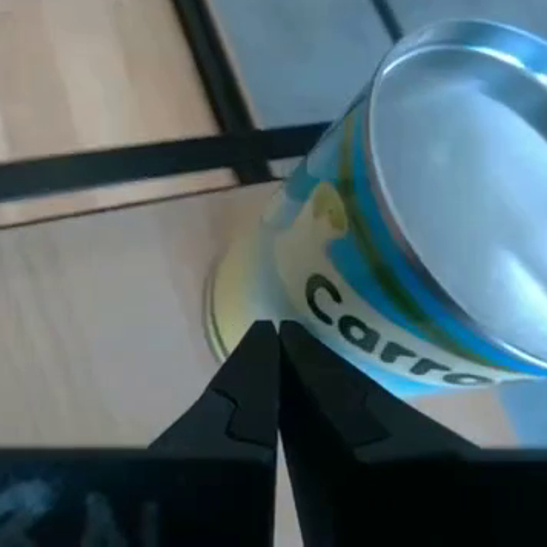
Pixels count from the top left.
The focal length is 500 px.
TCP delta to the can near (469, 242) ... 3.9 centimeters right, 2.6 centimeters up and 0.2 centimeters back
